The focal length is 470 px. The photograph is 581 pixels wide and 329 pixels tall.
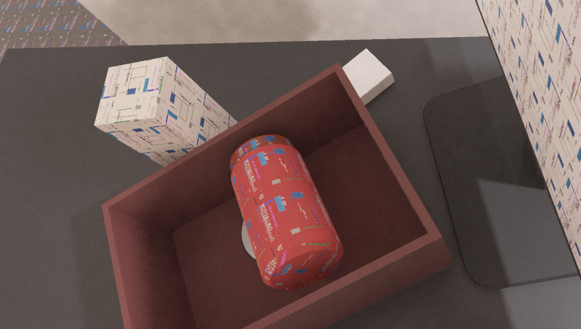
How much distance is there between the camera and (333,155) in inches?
22.13

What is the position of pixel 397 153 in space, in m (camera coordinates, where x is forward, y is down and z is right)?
(0.535, -0.012, 0.122)

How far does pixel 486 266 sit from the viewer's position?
448 millimetres

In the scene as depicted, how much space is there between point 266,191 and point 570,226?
0.25 meters

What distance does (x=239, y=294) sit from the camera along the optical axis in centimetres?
54.2

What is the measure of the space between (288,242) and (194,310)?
218mm

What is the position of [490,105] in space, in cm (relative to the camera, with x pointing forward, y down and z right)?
(50.4, -6.3, 21.6)

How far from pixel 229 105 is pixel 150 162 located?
5.63 inches

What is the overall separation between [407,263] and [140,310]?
0.27 meters

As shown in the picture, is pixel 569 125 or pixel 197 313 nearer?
pixel 569 125

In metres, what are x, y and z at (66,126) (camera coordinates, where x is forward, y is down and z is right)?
(0.774, -0.063, -0.370)

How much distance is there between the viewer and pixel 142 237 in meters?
0.54

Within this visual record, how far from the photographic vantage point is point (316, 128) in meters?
0.54

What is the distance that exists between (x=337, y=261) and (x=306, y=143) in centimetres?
16.7

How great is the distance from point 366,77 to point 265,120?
0.15 metres

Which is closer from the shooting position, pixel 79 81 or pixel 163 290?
pixel 163 290

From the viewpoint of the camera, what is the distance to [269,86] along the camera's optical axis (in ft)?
2.10

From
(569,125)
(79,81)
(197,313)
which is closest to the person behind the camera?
(569,125)

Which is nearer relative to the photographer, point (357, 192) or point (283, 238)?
point (283, 238)

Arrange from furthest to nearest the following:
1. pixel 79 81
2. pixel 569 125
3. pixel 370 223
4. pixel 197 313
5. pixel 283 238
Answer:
pixel 79 81
pixel 197 313
pixel 370 223
pixel 283 238
pixel 569 125

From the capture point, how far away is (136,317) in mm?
458

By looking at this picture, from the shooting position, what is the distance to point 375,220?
1.683ft

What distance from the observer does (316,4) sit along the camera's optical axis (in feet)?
2.89
